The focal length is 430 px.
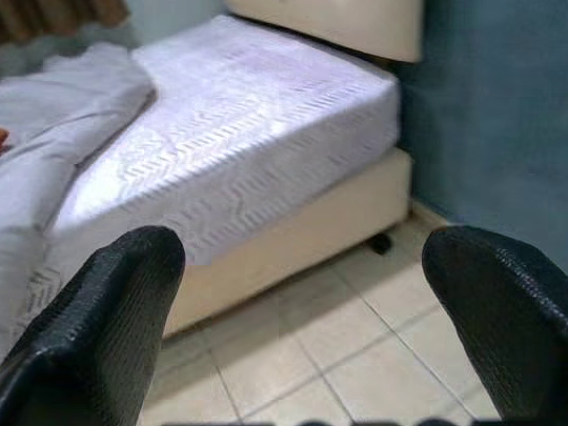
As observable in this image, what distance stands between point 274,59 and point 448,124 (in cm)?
46.1

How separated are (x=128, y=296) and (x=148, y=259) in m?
0.012

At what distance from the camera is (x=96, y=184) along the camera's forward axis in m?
0.760

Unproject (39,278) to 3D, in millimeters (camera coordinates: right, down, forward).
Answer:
(-402, 107, 698)

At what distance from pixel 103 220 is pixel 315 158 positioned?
413 millimetres

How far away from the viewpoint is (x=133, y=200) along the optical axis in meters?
0.738

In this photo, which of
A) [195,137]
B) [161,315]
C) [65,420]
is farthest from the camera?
[195,137]

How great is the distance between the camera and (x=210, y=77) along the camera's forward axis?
1077 mm

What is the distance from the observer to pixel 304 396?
33.94 inches

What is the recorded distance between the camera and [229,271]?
2.923 ft

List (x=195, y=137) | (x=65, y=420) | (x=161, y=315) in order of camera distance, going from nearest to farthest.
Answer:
1. (x=65, y=420)
2. (x=161, y=315)
3. (x=195, y=137)

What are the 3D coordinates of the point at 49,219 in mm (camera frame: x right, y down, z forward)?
(-386, 11, 702)

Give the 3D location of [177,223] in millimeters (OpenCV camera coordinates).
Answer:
(-196, 20, 785)

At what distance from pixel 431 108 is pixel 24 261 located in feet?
2.789

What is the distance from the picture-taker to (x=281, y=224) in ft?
2.941

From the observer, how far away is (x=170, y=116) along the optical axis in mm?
931

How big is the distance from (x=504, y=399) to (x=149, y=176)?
2.440 ft

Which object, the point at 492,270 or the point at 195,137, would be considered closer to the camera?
the point at 492,270

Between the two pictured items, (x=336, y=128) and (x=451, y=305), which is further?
(x=336, y=128)

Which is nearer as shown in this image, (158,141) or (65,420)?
(65,420)

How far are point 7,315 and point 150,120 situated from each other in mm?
473

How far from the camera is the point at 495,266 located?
77 millimetres

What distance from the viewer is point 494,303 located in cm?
7.7
